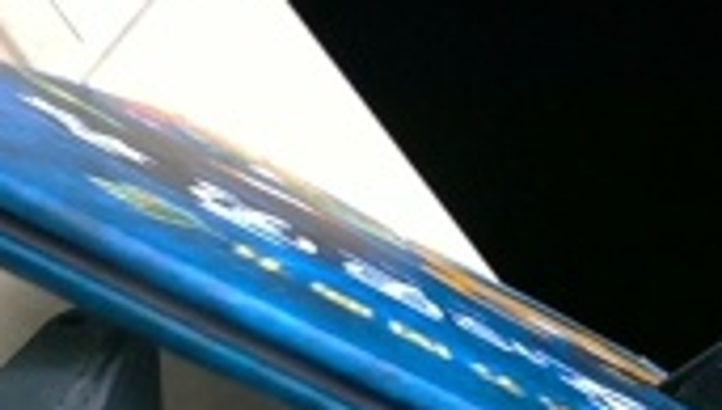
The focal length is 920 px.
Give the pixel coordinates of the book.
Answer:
(344,323)

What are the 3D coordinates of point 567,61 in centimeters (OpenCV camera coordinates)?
(23.8, -16.3, 106.1)

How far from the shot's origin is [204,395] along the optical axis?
0.289m

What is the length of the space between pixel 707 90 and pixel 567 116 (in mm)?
156

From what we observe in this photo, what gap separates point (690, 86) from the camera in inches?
40.21

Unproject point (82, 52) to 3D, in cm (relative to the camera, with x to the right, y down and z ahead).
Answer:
(-10.6, -5.7, 36.0)

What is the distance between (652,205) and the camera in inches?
41.89

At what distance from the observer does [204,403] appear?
11.27 inches

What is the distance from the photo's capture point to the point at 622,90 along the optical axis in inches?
41.24

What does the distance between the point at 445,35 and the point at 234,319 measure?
3.431 ft

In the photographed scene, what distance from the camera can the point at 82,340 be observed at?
8.7cm

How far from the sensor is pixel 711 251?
1054 mm

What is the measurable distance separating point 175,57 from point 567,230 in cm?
77.4

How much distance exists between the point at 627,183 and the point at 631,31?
173 mm

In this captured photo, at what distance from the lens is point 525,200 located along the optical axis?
3.660 feet
